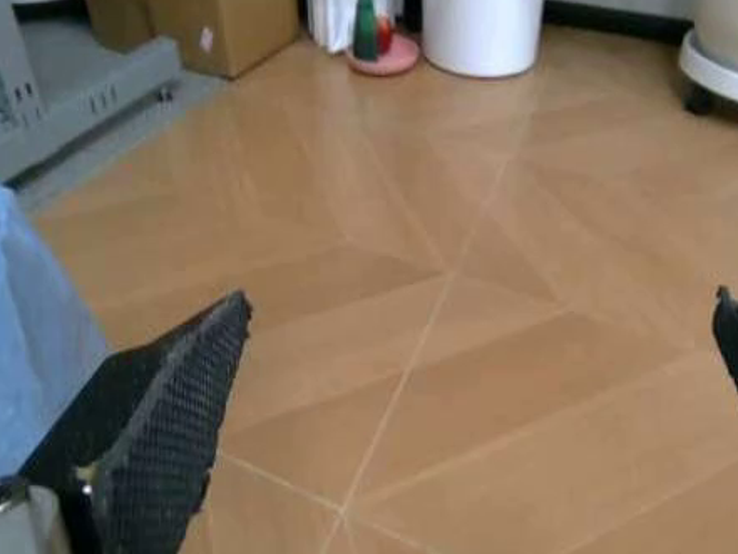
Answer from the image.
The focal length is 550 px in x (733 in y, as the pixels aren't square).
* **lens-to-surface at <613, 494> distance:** 62.9 centimetres
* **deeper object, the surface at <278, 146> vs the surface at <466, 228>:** the surface at <278, 146>
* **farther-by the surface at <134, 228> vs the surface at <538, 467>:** 41.7 centimetres
